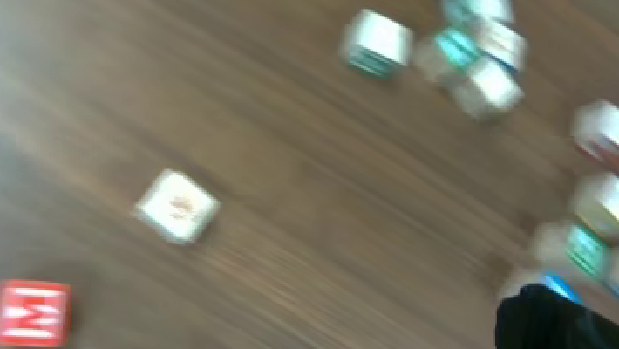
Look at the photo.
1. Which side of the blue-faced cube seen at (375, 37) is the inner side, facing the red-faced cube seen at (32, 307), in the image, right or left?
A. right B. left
B
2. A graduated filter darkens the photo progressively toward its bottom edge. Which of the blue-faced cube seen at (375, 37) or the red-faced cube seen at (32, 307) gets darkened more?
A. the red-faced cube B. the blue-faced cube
A
